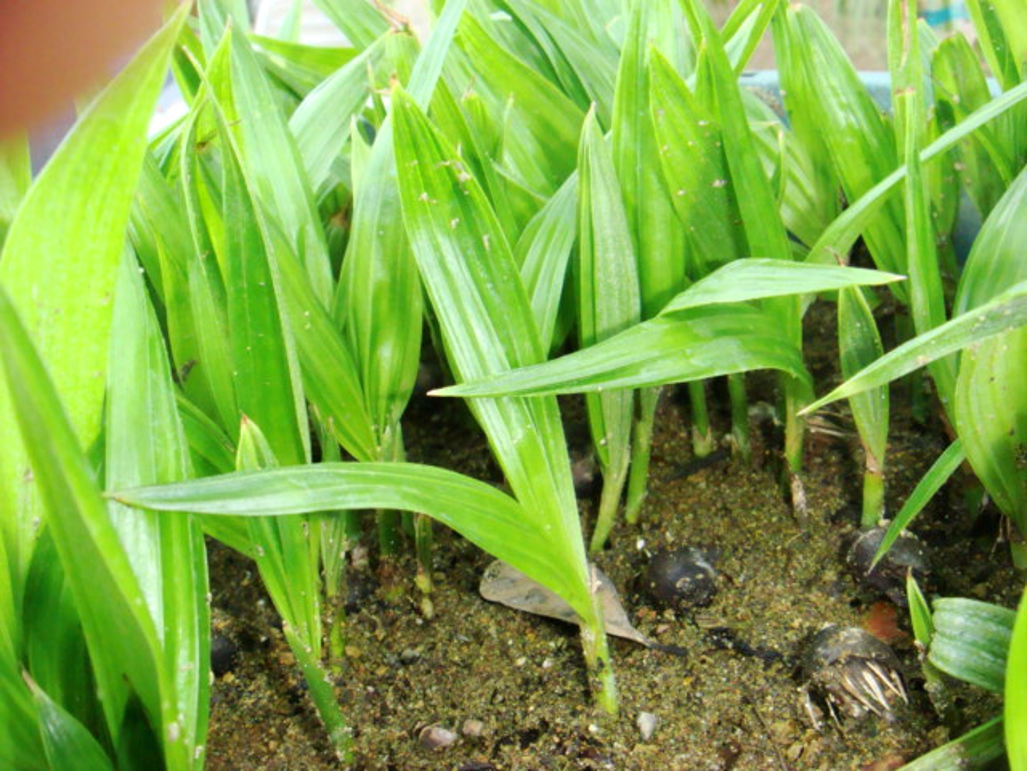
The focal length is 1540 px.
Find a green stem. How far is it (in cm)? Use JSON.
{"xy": [323, 696], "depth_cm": 36.4}
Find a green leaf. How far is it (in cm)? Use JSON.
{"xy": [490, 333], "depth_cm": 37.0}
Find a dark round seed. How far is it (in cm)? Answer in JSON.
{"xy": [888, 564], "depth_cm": 39.8}
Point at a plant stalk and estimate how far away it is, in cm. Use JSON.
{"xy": [641, 453], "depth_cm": 42.5}
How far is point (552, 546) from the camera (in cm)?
36.2
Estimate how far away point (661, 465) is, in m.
0.455
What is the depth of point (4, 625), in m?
0.323
